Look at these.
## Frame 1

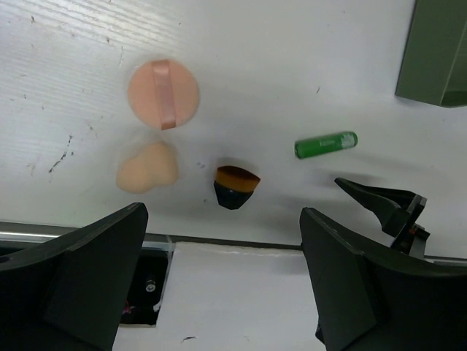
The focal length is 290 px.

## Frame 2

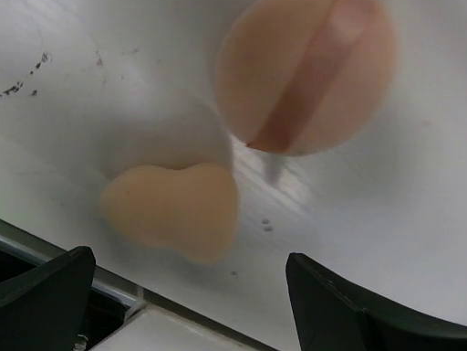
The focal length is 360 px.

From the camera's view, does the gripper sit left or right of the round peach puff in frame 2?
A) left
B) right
A)
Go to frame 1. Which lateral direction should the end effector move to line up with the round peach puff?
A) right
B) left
B)
